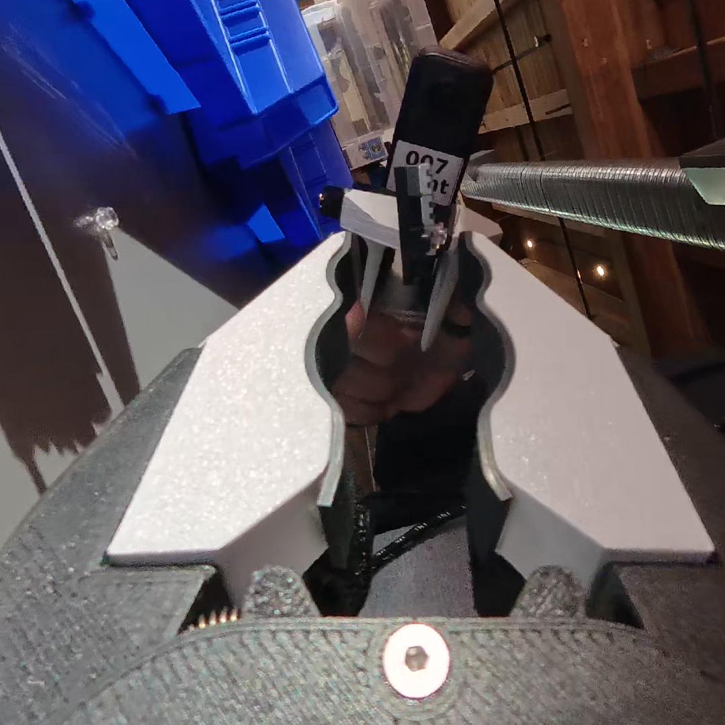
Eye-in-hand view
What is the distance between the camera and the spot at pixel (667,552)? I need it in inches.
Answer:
Estimated at 2.5 in.
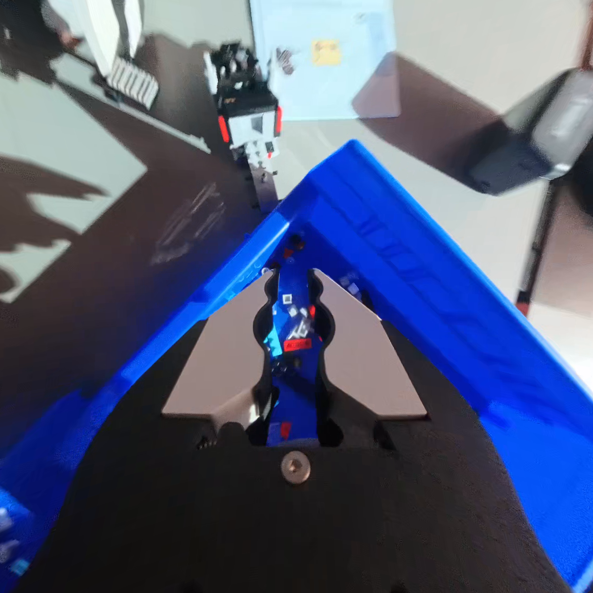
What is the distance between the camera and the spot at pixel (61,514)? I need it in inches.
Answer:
Estimated at 1.8 in.
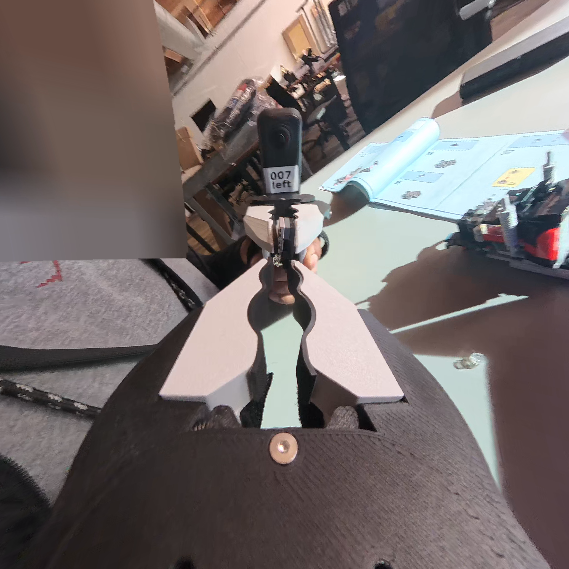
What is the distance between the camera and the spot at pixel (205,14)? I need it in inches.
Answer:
Estimated at 187.3 in.
